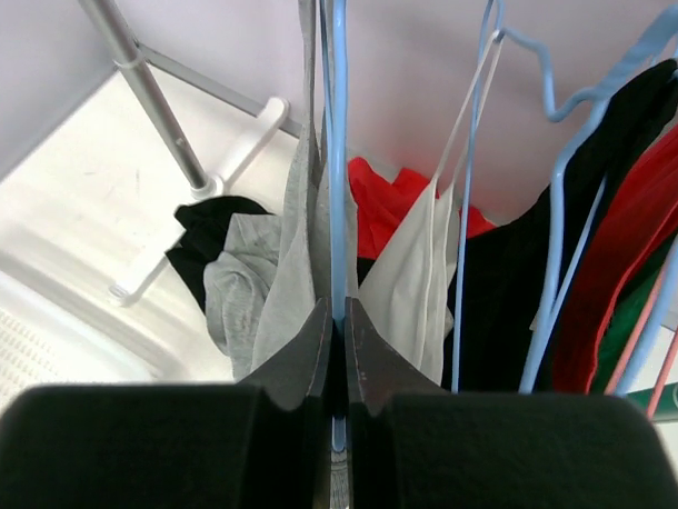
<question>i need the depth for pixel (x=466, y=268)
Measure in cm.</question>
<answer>About 44.6 cm</answer>
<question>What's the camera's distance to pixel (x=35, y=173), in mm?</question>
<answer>About 643 mm</answer>
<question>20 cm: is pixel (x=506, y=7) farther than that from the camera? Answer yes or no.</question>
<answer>Yes</answer>
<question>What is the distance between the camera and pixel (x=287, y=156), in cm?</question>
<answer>About 64.5 cm</answer>
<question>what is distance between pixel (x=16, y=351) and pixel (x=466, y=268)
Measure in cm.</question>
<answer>About 54.9 cm</answer>
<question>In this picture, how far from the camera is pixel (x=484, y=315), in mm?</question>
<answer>About 349 mm</answer>
